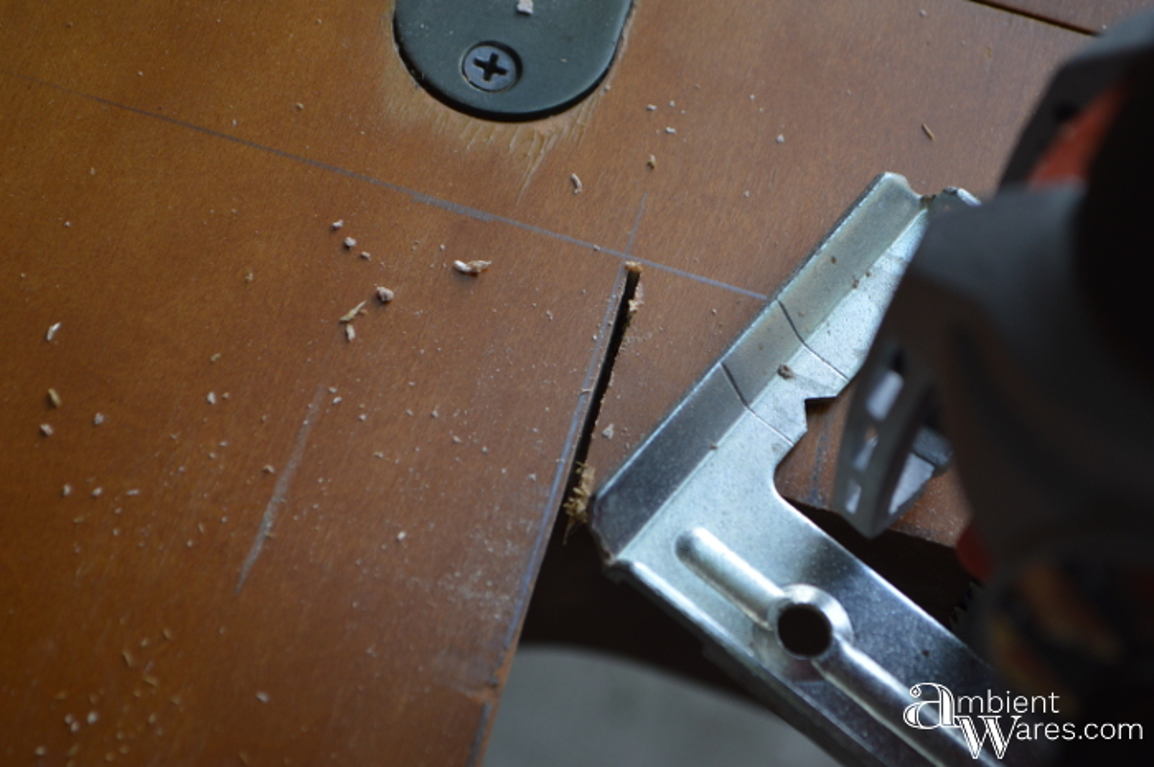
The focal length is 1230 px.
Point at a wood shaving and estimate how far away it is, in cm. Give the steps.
Pixel: (579, 498)
Edges: (567, 538), (587, 464)
Apparent span = √((587 - 567)² + (538 - 464)²) = 77 px
Real span ≈ 1.0 cm
Depth = focal length · real span / apparent span = 1230 · 1.0 / 77 = 16.0 cm
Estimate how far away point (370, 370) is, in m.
0.163
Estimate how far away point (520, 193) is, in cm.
17.5
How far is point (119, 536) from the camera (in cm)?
15.3
